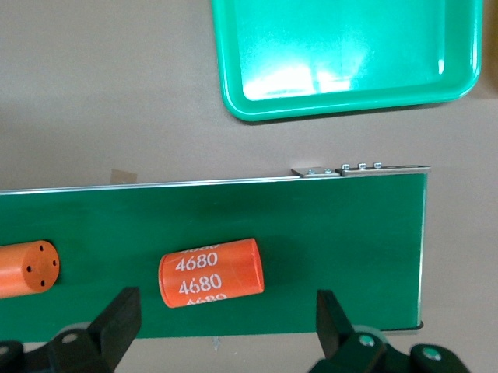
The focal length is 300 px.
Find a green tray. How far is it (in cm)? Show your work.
Location: (294, 58)
Edges: (219, 60), (480, 60)
Apparent span = 480 - 219 = 261 px
Physical span ≈ 25.3 cm
Distance = focal length * physical span / apparent span = 300 * 25.3 / 261 = 29.1 cm
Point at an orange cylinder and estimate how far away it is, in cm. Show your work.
Location: (215, 272)
Edges: (158, 282), (260, 264)
Apparent span = sqrt((260 - 158)^2 + (282 - 264)^2) = 104 px
Physical span ≈ 8.2 cm
Distance = focal length * physical span / apparent span = 300 * 8.2 / 104 = 23.7 cm
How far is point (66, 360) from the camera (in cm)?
9.4
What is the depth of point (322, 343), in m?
0.135
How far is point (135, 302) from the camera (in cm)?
14.4
